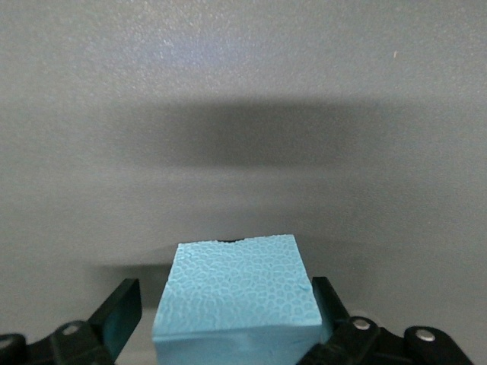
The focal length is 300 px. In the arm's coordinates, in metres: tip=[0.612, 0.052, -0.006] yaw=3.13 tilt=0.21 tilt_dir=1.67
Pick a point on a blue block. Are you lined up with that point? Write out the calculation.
Blue block: pixel (237, 306)
Where the gripper would land: (227, 297)
Offset right in the image ≈ 0.007 m
Offset up in the image ≈ 0.032 m, ignoring height (the point only appears below the landing spot because of the viewpoint)
Image right, in the arm's axes = (cos(yaw), sin(yaw)) = (cos(3.13), sin(3.13)) = (-1.000, 0.012)
Image up, in the arm's axes = (-sin(yaw), cos(yaw)) = (-0.012, -1.000)
Move = offset right × image right + offset up × image up = 0.007 × (-1.000, 0.012) + 0.032 × (-0.012, -1.000) = (-0.007, -0.032) m
Target = tip + move = (0.612, 0.052) + (-0.007, -0.032) = (0.605, 0.020) m
Distance to move = √((-0.007)² + (-0.032)²) = 0.033 m
Lined up (within 0.02 m)? 0.033 ≥ 0.02, so no
